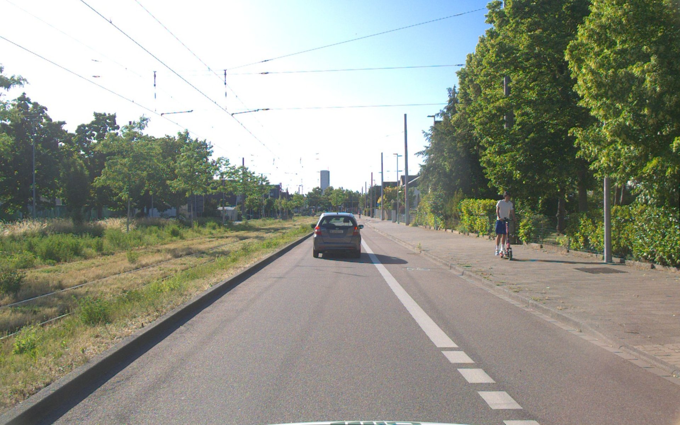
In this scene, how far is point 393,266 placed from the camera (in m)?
16.2

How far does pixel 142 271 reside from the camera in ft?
48.8

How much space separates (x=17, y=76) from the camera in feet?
57.5

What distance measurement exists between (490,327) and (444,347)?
1.36m

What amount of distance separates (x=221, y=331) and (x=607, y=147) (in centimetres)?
850

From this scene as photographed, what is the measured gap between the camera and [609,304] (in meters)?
8.72

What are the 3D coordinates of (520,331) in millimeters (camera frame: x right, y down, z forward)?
(2255, 1504, 7388)

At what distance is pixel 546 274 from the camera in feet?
41.8

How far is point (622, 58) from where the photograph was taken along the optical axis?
37.6ft

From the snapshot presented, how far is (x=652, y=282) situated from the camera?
10995mm

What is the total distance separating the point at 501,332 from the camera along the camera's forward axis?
7.30m

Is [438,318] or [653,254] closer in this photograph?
[438,318]

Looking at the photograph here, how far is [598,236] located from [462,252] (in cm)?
435

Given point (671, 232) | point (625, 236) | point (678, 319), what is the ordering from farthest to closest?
point (625, 236), point (671, 232), point (678, 319)

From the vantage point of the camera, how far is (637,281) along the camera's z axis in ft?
36.5

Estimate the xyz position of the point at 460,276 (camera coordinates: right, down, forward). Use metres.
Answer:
(2.77, 1.54, 13.70)

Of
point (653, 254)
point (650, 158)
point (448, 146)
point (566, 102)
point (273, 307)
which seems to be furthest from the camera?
point (448, 146)

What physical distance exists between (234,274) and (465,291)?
194 inches

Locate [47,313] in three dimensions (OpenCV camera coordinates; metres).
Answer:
(-4.68, 1.56, 8.97)

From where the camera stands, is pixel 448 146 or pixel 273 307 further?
pixel 448 146

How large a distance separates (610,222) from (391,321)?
9880mm

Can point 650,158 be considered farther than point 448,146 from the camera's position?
No

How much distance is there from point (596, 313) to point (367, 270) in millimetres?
7581
